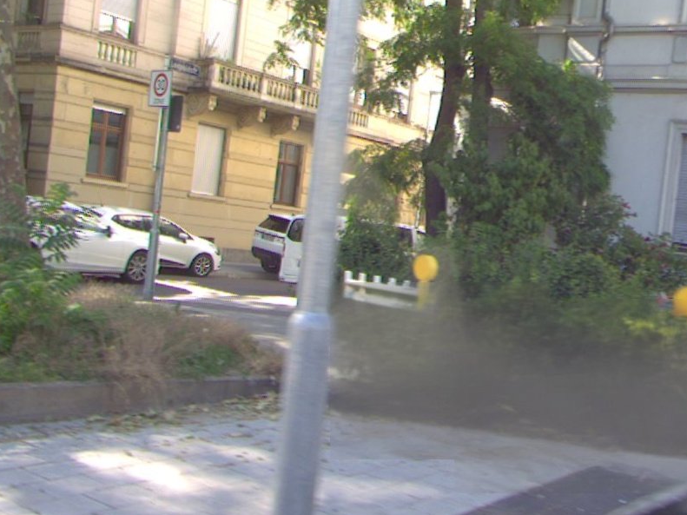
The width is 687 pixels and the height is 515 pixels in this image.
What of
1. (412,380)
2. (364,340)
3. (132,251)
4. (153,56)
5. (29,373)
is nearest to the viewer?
(29,373)

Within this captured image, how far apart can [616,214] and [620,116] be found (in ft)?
9.38

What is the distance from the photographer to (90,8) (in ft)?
82.9

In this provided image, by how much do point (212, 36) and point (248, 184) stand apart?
4.44 metres

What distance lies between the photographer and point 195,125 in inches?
1071

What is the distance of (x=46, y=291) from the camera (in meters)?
7.05

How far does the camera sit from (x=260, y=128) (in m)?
28.8

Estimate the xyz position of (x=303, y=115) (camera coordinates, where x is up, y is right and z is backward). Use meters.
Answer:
(4.33, -1.14, -28.33)

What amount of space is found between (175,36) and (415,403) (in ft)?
71.0

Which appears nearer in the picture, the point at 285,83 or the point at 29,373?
the point at 29,373

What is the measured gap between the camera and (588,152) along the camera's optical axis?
41.2 feet

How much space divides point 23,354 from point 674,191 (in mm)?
9689

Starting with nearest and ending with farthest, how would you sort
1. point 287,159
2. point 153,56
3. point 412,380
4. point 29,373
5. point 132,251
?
point 29,373 → point 412,380 → point 132,251 → point 153,56 → point 287,159

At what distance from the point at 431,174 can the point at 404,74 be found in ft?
5.15

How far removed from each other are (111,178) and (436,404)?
20997mm

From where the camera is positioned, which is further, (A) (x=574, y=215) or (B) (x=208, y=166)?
(B) (x=208, y=166)

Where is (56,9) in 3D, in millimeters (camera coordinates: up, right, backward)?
(6289, -7326, -25060)

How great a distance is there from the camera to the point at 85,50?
25.3 metres

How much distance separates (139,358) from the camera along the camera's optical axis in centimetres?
720

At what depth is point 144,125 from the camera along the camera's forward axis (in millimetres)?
26491

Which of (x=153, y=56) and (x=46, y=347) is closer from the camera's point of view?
(x=46, y=347)

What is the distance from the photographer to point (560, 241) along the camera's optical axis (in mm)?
12289

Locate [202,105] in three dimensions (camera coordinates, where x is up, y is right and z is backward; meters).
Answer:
(4.22, -3.88, -26.49)
